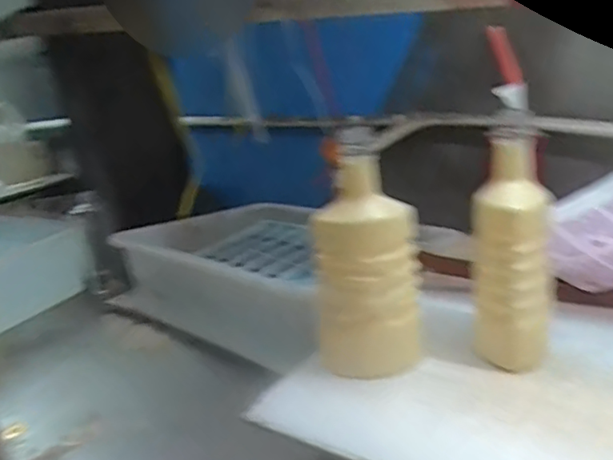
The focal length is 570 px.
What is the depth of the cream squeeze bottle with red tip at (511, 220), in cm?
57.5
